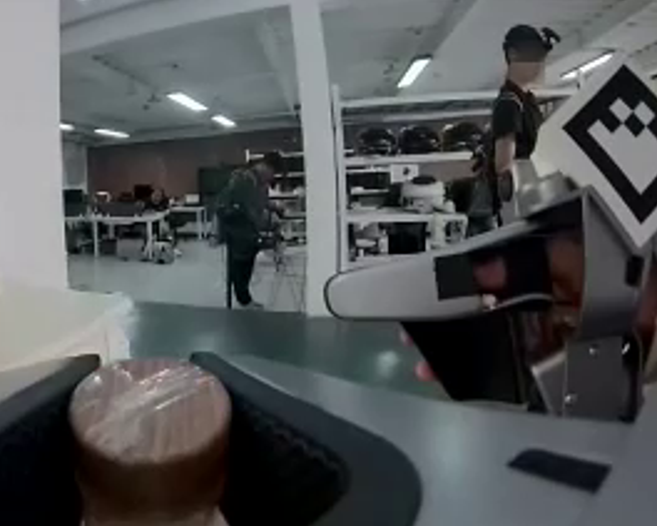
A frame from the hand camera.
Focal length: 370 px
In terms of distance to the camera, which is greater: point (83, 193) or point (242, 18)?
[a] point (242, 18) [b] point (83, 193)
b
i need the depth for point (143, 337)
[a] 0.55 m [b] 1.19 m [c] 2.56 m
c
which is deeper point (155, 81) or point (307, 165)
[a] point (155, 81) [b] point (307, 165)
a
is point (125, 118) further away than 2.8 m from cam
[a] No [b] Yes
b
